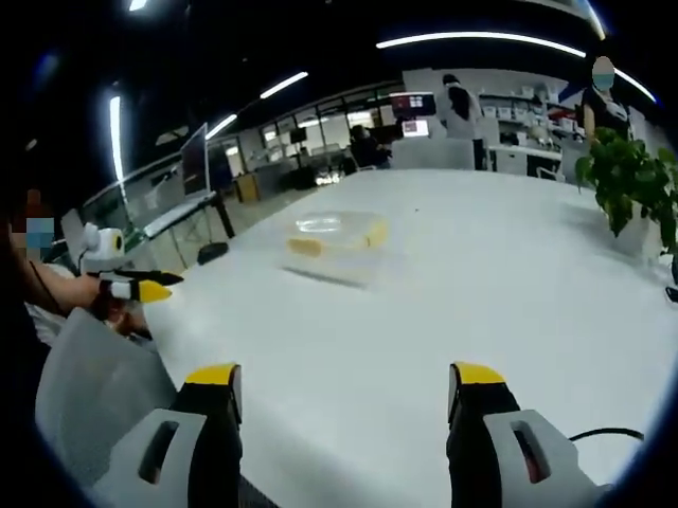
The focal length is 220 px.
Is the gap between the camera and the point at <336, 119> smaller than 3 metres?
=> No
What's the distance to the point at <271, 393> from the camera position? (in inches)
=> 7.9 inches
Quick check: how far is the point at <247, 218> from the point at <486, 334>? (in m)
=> 4.081 metres
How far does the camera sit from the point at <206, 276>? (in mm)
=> 464 millimetres
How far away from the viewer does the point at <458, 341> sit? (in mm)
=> 210 millimetres
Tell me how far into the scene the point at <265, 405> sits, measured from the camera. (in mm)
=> 187 millimetres
